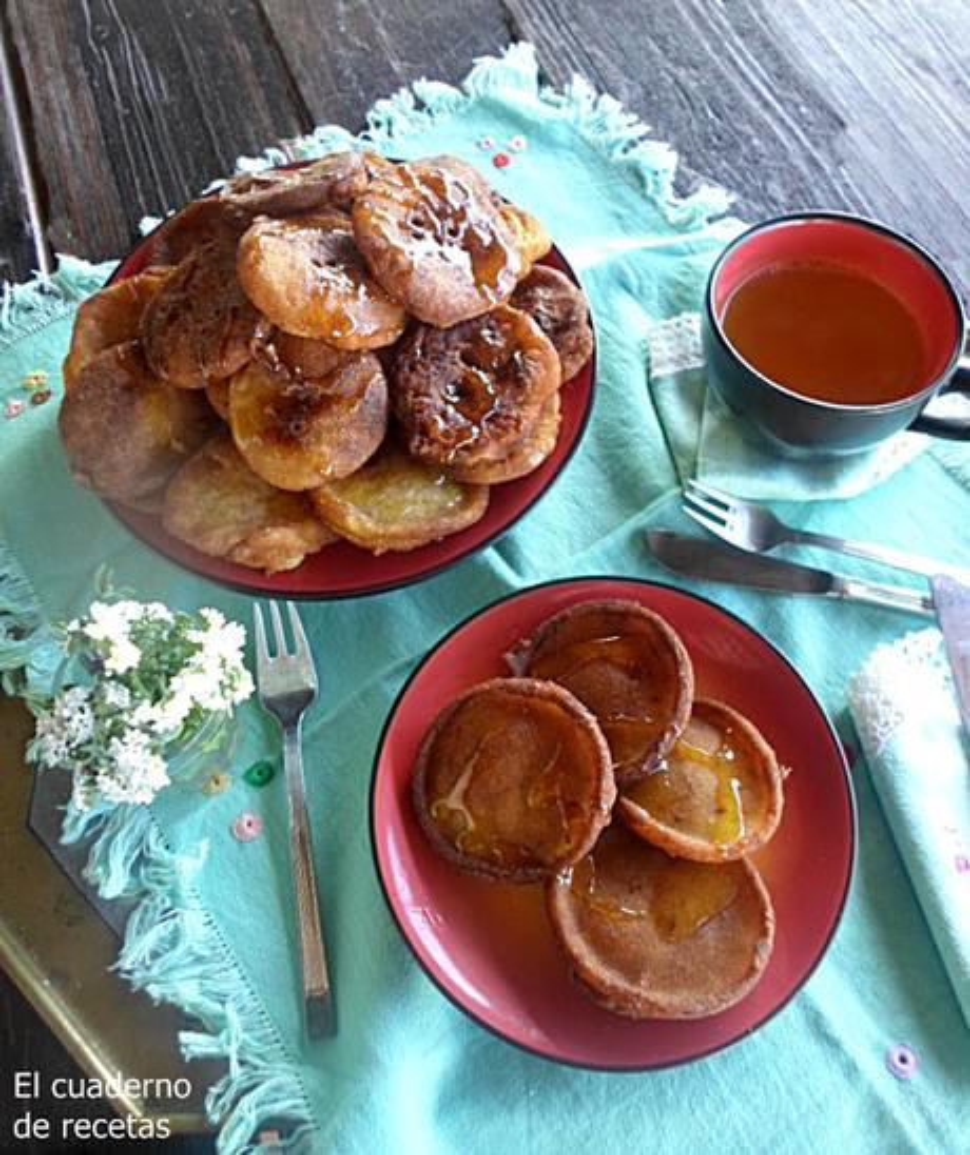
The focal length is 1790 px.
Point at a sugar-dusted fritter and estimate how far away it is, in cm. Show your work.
Pixel: (661, 928)
Edges: (547, 901), (768, 955)
Size in the image = √((768 − 547)² + (955 − 901)²) = 228 px
Real size ≈ 8.1 cm
Distance = focal length × real size ÷ size in the image = 1790 × 8.1 ÷ 228 = 63.6 cm
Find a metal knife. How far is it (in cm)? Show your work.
Pixel: (770, 572)
Edges: (648, 542), (968, 635)
Size in the image = √((968 − 648)² + (635 − 542)²) = 333 px
Real size ≈ 13.9 cm
Distance = focal length × real size ÷ size in the image = 1790 × 13.9 ÷ 333 = 74.7 cm
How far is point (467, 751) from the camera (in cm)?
66.0
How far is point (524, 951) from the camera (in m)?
0.65
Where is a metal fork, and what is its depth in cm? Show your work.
Pixel: (287, 711)
Edges: (270, 601), (321, 1035)
Size in the image = √((321 − 270)² + (1035 − 601)²) = 437 px
Real size ≈ 17.4 cm
Distance = focal length × real size ÷ size in the image = 1790 × 17.4 ÷ 437 = 71.3 cm
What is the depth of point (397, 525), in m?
0.69
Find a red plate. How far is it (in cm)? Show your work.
Pixel: (511, 919)
Edges: (410, 941), (831, 734)
Size in the image = √((831 − 410)² + (941 − 734)²) = 469 px
Real size ≈ 17.3 cm
Distance = focal length × real size ÷ size in the image = 1790 × 17.3 ÷ 469 = 66.0 cm
